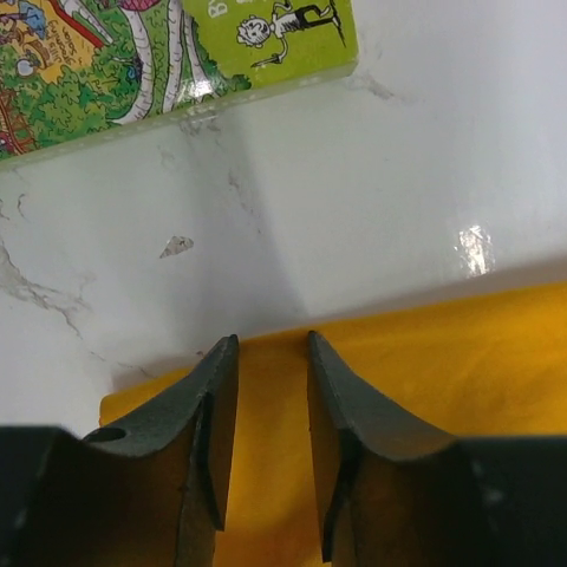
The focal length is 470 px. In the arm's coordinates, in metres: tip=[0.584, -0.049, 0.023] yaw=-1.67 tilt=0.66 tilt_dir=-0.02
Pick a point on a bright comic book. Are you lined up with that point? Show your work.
Bright comic book: pixel (54, 71)
Going straight down, the gripper lands at: (271, 340)
Gap right in the image ≈ -0.049 m
Gap up in the image ≈ 0.078 m
Image right, in the arm's axes = (cos(yaw), sin(yaw)) = (cos(-1.67), sin(-1.67)) = (-0.099, -0.995)
Image up, in the arm's axes = (-sin(yaw), cos(yaw)) = (0.995, -0.099)
Move = gap right · image right + gap up · image up = -0.049 · (-0.099, -0.995) + 0.078 · (0.995, -0.099) = (0.082, 0.041) m
Goal = tip + move = (0.584, -0.049) + (0.082, 0.041) = (0.666, -0.008) m
Distance to move = √(0.082² + 0.041²) = 0.092 m
Lined up (within 0.02 m)? 0.092 ≥ 0.02, so no
